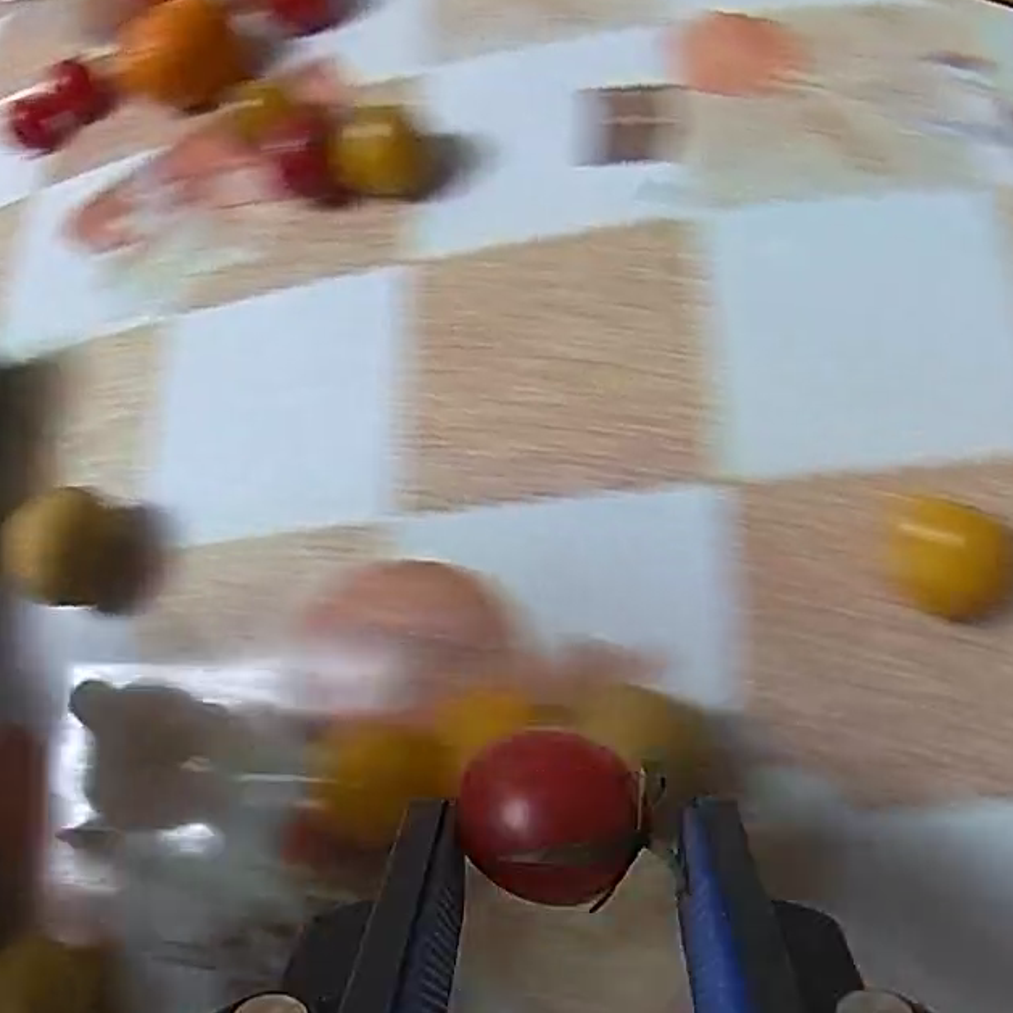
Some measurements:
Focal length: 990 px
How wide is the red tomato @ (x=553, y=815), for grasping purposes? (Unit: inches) 0.9 inches
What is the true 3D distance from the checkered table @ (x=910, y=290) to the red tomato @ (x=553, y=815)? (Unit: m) 0.134 meters
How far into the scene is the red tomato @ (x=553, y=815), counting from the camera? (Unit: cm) 11.4 centimeters
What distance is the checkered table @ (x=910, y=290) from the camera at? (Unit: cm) 18.7 centimeters
